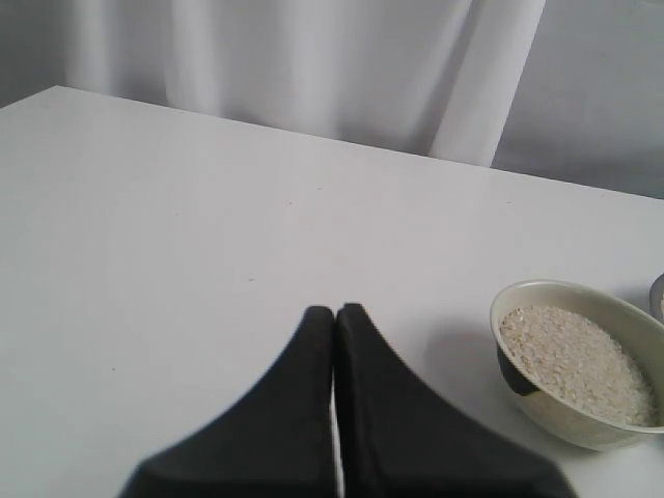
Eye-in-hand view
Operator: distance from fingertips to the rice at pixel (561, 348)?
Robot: I estimate 278 millimetres.
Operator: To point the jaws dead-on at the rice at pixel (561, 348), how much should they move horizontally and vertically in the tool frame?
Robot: Move the gripper 154 millimetres right and 126 millimetres down.
